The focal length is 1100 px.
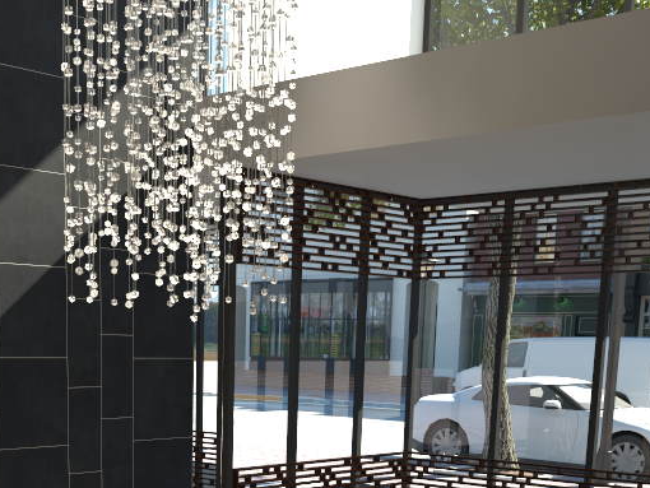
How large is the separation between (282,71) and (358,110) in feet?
4.55

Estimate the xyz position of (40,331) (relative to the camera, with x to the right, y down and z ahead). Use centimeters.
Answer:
(-177, 51, 687)

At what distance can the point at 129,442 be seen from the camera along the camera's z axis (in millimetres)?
7365

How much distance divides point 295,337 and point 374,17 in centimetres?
263

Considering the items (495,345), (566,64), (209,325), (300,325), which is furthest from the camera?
(495,345)

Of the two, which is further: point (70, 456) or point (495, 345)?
point (495, 345)

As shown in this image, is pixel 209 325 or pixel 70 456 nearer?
pixel 70 456

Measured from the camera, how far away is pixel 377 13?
31.6 feet

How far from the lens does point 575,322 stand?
893 centimetres

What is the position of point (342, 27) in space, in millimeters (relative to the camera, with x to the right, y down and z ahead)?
(107, -1572, 9265)

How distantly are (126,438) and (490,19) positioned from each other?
4591mm

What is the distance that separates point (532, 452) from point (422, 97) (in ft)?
10.8

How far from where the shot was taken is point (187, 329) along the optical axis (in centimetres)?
785

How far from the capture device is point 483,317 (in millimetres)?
9460

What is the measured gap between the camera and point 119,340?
7.35 metres

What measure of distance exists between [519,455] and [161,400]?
3.18m

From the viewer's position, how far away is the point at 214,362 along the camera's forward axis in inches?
316

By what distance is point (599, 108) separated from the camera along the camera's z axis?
645cm

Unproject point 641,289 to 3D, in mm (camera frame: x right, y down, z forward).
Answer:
(2340, 367, 8634)

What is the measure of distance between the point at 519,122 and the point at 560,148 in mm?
748

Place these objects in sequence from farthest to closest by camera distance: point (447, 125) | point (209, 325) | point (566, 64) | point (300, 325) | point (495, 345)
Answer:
point (495, 345) > point (300, 325) > point (209, 325) > point (447, 125) > point (566, 64)

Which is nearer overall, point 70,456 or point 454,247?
point 70,456

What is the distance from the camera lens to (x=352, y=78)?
7555 millimetres
